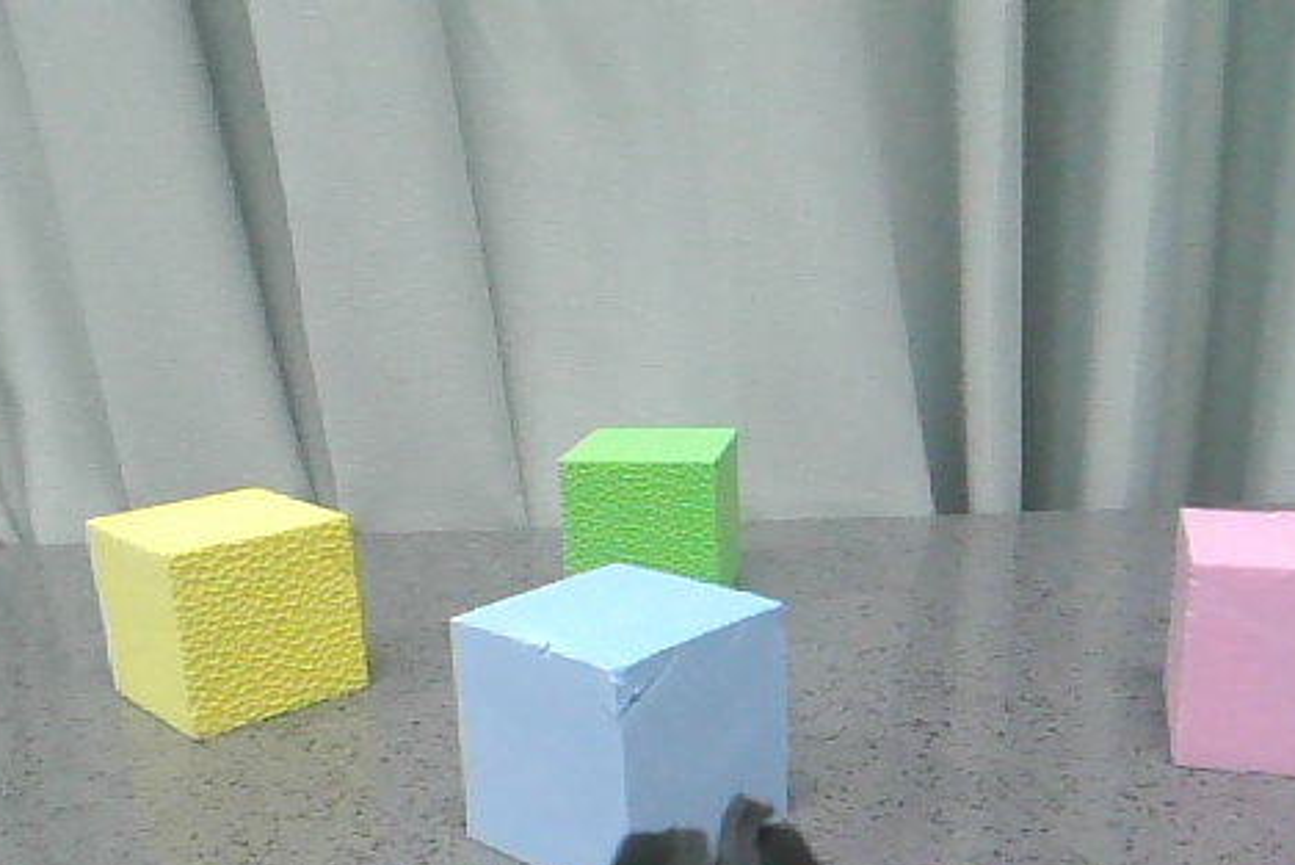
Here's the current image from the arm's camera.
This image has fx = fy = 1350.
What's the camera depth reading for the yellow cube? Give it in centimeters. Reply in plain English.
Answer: 41.4 cm from the camera.
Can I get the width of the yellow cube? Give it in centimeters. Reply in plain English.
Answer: About 8.2 cm.
